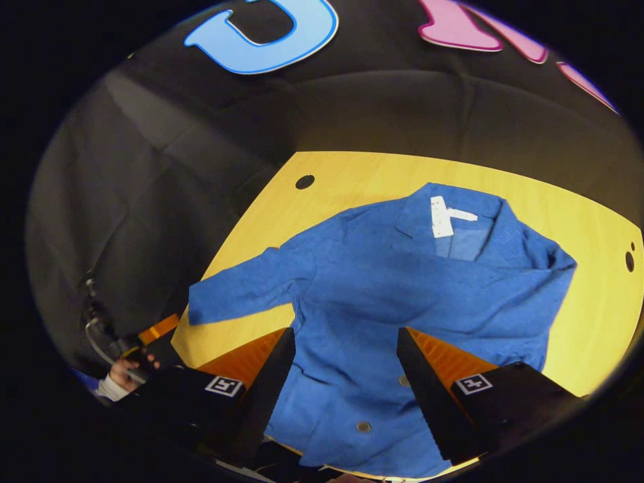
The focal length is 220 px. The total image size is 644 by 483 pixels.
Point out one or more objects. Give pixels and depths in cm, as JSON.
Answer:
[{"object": "yellow table", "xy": [339, 181], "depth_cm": 49.2}, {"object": "blue buttoned garment", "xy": [379, 281], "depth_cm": 29.9}]

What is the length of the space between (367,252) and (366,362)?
0.641 feet

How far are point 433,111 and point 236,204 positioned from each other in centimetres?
81.2

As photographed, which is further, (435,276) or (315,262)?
(315,262)

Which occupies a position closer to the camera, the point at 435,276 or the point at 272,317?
the point at 435,276

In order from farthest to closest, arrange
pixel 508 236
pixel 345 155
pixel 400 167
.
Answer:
pixel 345 155
pixel 400 167
pixel 508 236

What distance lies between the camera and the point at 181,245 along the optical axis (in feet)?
2.33

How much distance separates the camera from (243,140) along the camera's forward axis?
0.63 m

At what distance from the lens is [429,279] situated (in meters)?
0.28

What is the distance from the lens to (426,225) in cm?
33.0

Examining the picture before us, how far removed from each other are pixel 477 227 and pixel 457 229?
38 mm

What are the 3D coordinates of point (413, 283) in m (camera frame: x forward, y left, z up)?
(0.280, -0.130, -0.068)

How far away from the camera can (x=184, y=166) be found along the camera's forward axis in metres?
0.63

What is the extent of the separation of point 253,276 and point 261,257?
48 mm

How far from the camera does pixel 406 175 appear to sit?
420 millimetres

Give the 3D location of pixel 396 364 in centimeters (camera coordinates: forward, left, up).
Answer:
(22.8, -9.6, -18.6)

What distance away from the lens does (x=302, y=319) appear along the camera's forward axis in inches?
12.94

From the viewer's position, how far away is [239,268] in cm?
45.6
